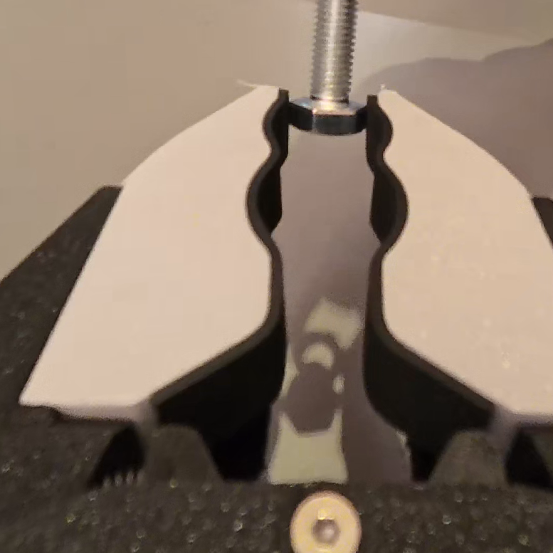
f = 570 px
Between the point at (23,480) and the point at (529,138), the more distant from the lens is the point at (529,138).
The distance from the point at (117,201) to the point at (23,480) is 43 millimetres.
Looking through the camera, the point at (117,201) is about 94 millimetres away.
The estimated depth of the point at (428,284) from the camera is 79 millimetres.
From where the picture was taken, the point at (164,170) is about 98 millimetres away.
The point at (428,284) and the point at (529,138) sit about 215 millimetres from each other.
